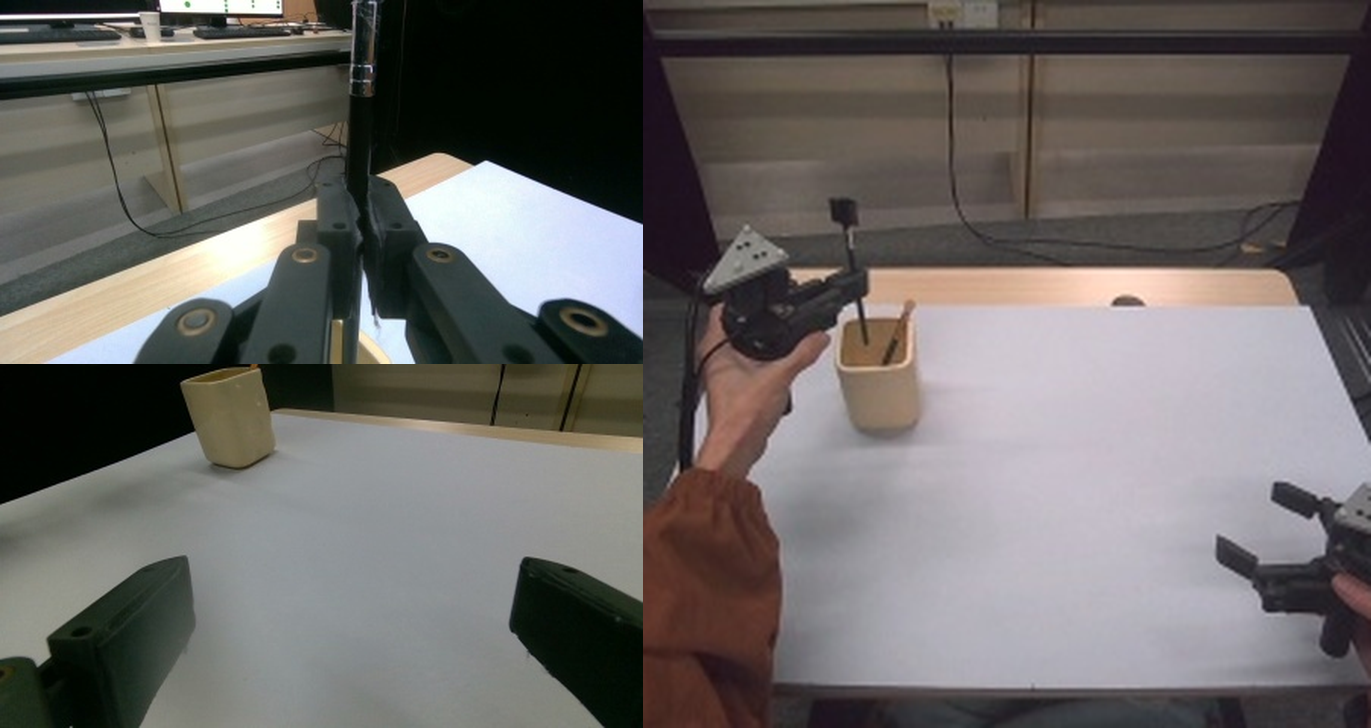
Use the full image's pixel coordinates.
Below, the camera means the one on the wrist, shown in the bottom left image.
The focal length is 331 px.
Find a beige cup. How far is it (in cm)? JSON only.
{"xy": [229, 414], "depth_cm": 39.4}
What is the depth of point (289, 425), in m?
0.573
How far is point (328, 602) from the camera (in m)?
0.226
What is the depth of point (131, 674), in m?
0.062
